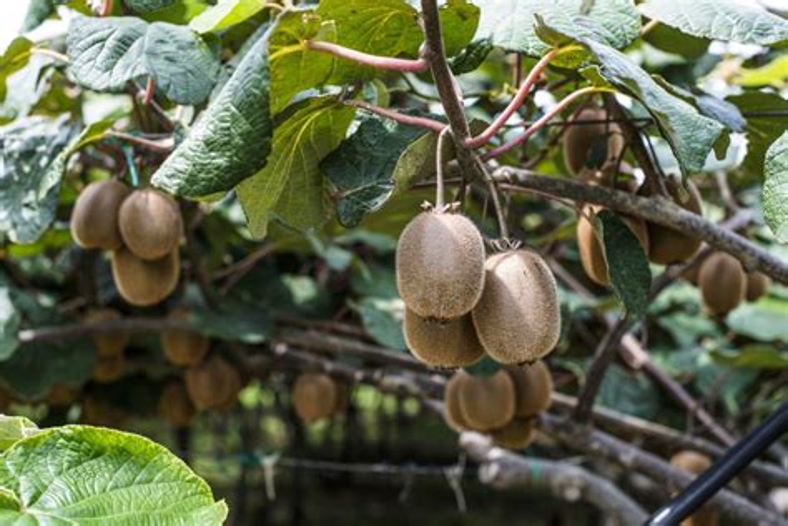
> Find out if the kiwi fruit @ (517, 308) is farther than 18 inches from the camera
yes
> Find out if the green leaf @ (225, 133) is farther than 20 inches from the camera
yes
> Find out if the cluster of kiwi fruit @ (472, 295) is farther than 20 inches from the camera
yes
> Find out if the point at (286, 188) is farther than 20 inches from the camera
yes
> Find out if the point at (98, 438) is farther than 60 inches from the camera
no
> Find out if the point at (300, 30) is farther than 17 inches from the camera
yes
